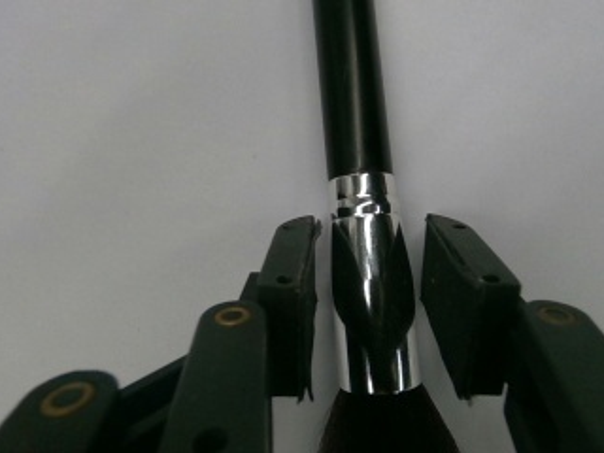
Operator: What's the distance from my viewpoint to the makeup brush located at [372, 284]?
Robot: 8.4 cm.
Operator: Could you tell me how far apart the point at [70, 80] and the makeup brush located at [372, 284] really are?
Robot: 11.4 cm.
Operator: Looking from the camera, how much further away is the point at [516, 144] than the point at [346, 155]?
Robot: 2.1 cm.
Operator: The point at [70, 80] — depth?
Robot: 13.1 cm.
Operator: How far apart are the point at [506, 297] and the point at [406, 95] in real space, point to point?
Robot: 6.8 cm.
Operator: Guess how far the point at [521, 242] is from the lens.
Robot: 10.6 cm.
Operator: Do you think the point at [506, 297] or the point at [204, 242] is closer to the camera?
Robot: The point at [506, 297].
